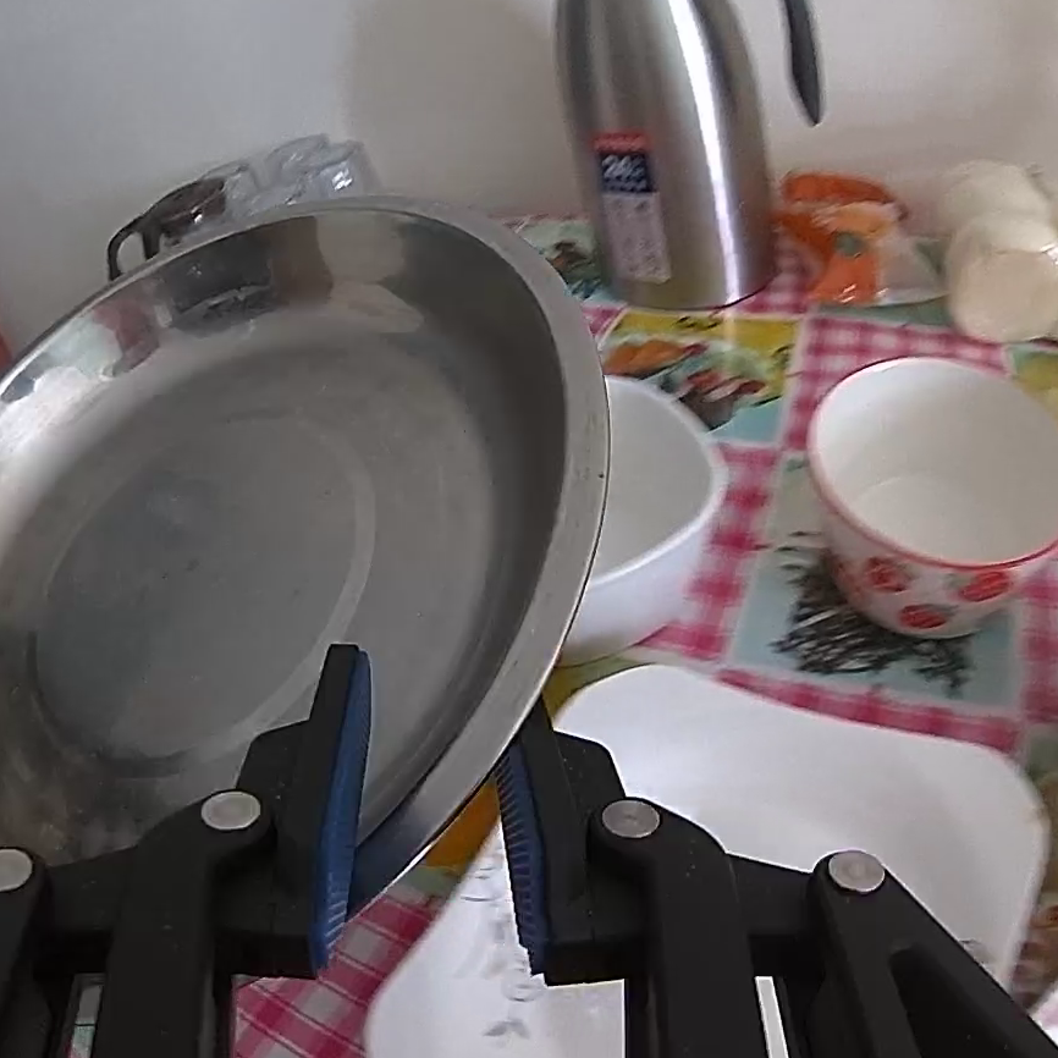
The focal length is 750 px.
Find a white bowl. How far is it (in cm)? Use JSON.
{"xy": [667, 475], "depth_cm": 28.6}
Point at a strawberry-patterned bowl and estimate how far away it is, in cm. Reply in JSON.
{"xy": [946, 480], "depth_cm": 26.8}
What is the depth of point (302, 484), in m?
0.190
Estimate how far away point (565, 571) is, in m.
0.111
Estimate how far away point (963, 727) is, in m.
0.202
